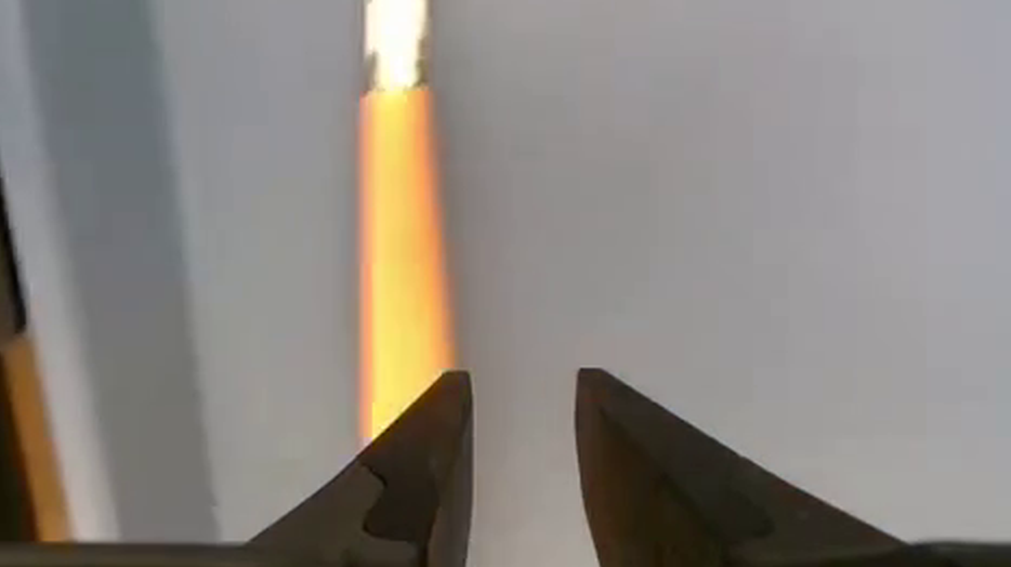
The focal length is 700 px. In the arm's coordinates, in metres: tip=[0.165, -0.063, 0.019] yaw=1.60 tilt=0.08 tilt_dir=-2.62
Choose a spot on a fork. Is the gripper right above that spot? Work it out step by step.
Fork: at (405, 208)
Where the gripper would land: (506, 344)
Gap right in the image ~ -0.017 m
Gap up in the image ~ 0.027 m
Image right, in the arm's axes = (cos(yaw), sin(yaw)) = (cos(1.60), sin(1.60)) = (-0.029, 1.000)
Image up, in the arm's axes = (-sin(yaw), cos(yaw)) = (-1.000, -0.029)
Move = gap right * image right + gap up * image up = -0.017 * (-0.029, 1.000) + 0.027 * (-1.000, -0.029) = (-0.027, -0.018) m
Goal = tip + move = (0.165, -0.063) + (-0.027, -0.018) = (0.138, -0.081) m
Length of the move = sqrt((-0.027)**2 + (-0.018)**2) = 0.032 m
Lined up (within 0.02 m)? 0.032 >= 0.02, so no
